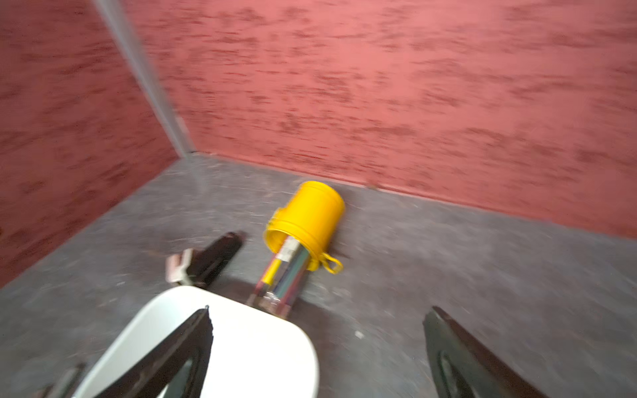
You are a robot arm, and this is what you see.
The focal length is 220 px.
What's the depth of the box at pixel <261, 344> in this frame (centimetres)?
31.2
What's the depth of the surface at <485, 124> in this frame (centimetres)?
36.4
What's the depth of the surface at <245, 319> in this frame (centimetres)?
31.2
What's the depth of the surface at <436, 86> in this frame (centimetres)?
36.3
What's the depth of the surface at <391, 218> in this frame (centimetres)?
44.3
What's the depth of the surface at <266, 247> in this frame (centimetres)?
43.6
